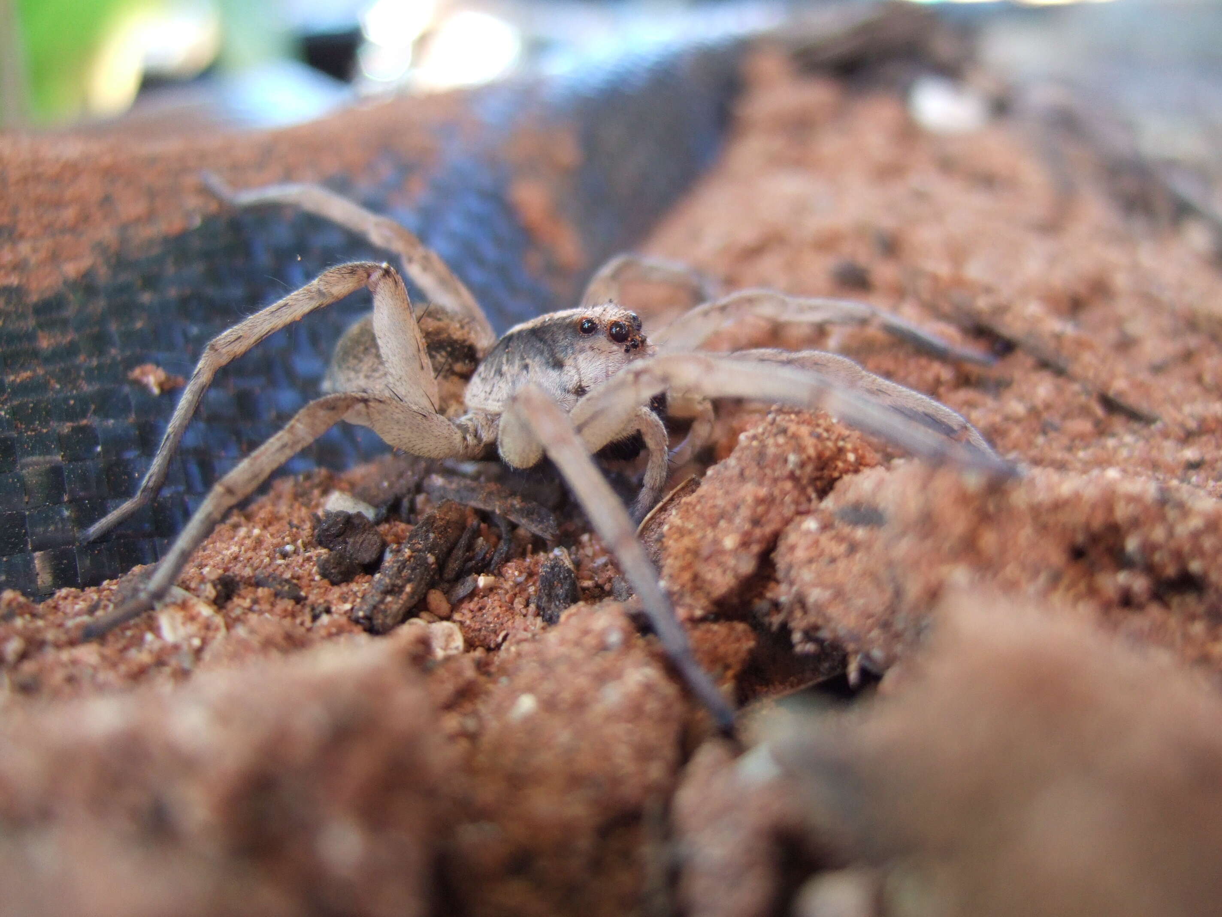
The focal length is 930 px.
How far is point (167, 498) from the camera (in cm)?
5.7
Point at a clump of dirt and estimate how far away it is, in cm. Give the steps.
Location: (751, 505)
Opposite edges: (669, 588), (835, 422)
Span in pixels = sqrt((835 - 669)^2 + (588 - 422)^2) = 235 px
Physical span ≈ 1.2 cm
Depth = focal length * physical span / span in pixels = 930 * 1.2 / 235 = 4.7 cm
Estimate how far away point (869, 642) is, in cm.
4.2
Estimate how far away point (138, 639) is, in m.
0.05
